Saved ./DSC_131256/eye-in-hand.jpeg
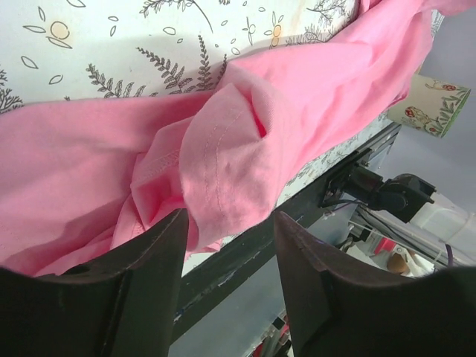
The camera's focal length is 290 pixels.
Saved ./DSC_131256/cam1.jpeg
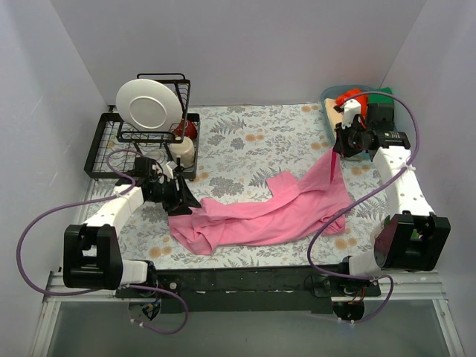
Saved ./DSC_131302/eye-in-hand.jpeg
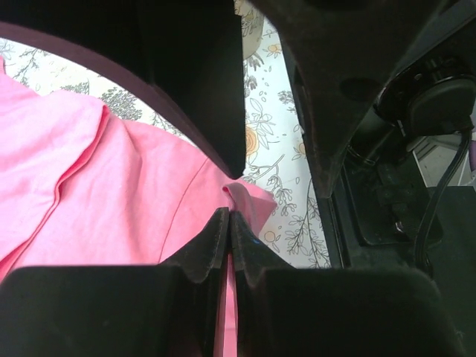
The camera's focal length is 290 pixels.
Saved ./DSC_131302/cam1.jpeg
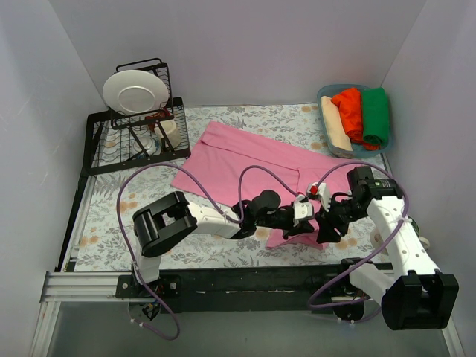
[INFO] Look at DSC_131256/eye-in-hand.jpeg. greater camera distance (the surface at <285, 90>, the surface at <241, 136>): The surface at <285, 90>
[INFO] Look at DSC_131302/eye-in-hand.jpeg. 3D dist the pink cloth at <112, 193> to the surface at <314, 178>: 18.8 centimeters
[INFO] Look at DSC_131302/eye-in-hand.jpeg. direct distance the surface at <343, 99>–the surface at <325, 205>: 20.0 centimeters
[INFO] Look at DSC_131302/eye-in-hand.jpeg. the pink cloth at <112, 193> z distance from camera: 24.6 centimeters
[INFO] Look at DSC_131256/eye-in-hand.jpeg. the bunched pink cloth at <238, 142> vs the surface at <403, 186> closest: The bunched pink cloth at <238, 142>
